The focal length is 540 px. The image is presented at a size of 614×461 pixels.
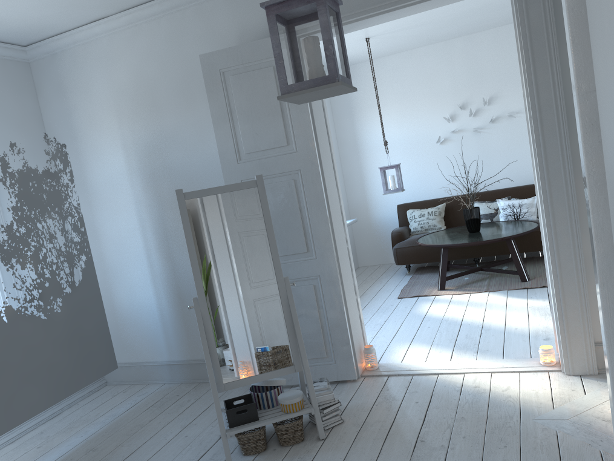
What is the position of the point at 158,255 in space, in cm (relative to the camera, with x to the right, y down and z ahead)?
(-116, 19, 419)

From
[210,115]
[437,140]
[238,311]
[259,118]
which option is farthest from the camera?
[437,140]

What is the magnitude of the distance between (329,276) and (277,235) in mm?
447

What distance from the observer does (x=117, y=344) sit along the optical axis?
177 inches

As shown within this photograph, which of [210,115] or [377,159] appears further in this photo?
[377,159]

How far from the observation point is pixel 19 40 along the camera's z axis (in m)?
4.05

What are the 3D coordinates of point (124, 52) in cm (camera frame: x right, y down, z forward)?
(-135, -131, 400)

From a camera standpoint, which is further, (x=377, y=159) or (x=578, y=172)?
(x=377, y=159)

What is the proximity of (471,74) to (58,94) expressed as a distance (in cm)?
490

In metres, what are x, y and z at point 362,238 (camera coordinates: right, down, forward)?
(0.80, 0.12, 7.73)

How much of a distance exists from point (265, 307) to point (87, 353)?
5.27ft

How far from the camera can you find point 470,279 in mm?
5896

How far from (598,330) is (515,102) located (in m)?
4.30

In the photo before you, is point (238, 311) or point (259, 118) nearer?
point (238, 311)

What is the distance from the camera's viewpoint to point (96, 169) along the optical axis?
14.0 ft

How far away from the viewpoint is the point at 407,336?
439cm

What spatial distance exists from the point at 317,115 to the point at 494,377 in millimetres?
2034

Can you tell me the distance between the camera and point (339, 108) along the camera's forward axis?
755cm

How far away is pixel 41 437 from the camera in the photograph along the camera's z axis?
3682 millimetres

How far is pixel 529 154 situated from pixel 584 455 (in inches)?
199

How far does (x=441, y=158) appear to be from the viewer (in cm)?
716

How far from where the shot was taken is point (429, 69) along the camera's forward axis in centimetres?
704

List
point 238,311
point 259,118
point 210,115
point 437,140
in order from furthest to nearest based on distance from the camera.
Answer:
1. point 437,140
2. point 210,115
3. point 259,118
4. point 238,311
